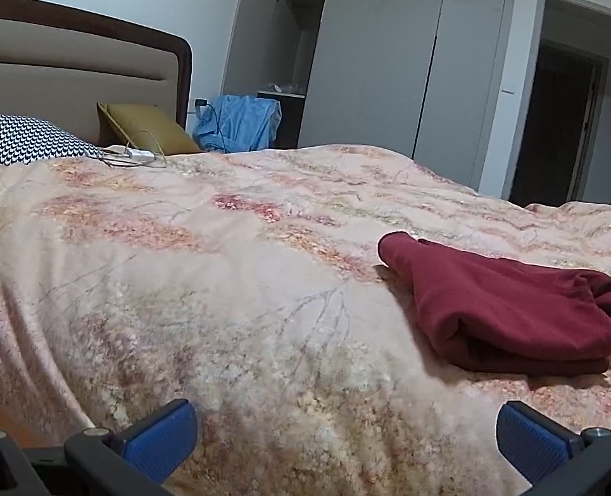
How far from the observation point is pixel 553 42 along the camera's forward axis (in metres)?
3.63

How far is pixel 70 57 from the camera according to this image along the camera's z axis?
5.151 feet

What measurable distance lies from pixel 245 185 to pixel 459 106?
2.40 metres

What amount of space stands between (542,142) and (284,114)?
2.61 metres

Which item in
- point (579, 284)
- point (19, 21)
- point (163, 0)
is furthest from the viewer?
point (163, 0)

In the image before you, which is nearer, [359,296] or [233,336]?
[233,336]

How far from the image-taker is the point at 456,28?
286.5 cm

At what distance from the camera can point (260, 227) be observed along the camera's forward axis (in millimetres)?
677

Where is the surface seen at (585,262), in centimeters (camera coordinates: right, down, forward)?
(56.7, 1.9, 83.4)

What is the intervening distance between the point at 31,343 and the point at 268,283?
23.8 cm

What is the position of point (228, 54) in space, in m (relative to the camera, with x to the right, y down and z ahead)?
(-0.545, -1.332, 3.007)

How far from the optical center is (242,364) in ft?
1.17

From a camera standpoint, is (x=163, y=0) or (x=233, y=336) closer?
(x=233, y=336)

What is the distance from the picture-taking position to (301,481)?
295mm

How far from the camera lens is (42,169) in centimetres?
77.8

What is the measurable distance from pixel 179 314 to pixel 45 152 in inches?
37.27

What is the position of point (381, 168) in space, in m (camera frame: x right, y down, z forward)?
(0.296, -0.316, 1.824)

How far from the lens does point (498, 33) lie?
278.4 centimetres

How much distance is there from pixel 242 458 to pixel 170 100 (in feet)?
7.27

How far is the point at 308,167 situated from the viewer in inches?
63.92

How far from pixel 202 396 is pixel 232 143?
269.9 centimetres

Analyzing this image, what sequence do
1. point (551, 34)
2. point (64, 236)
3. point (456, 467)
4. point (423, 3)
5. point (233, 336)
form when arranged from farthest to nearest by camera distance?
point (551, 34), point (423, 3), point (64, 236), point (233, 336), point (456, 467)

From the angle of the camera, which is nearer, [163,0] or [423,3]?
[163,0]
